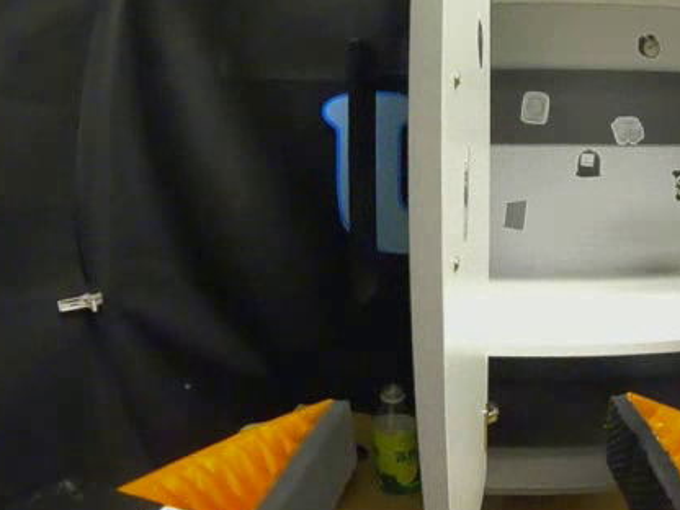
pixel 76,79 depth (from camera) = 86.8 cm
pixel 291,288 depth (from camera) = 93.8 cm
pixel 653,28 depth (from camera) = 57.1 cm
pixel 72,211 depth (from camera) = 90.1 cm
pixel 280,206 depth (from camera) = 91.0 cm
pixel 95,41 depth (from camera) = 87.4 cm
